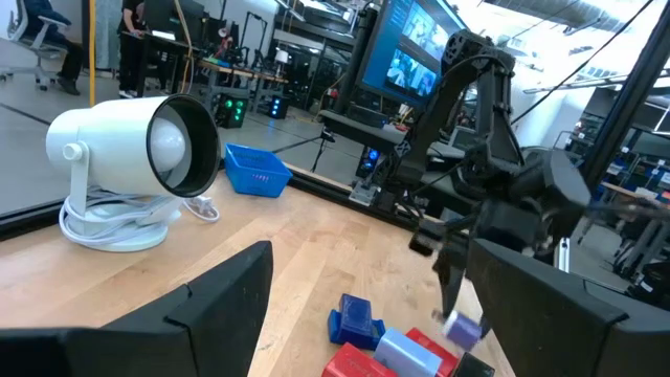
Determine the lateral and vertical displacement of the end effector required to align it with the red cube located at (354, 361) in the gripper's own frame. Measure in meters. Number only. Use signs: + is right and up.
(0.004, -0.184)

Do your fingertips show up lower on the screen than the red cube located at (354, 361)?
no

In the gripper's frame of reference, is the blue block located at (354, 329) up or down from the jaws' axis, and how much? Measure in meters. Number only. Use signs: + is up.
-0.187

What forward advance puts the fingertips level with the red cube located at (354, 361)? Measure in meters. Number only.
0.131

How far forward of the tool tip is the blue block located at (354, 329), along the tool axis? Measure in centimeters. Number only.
17.3

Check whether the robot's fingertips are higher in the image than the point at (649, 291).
yes

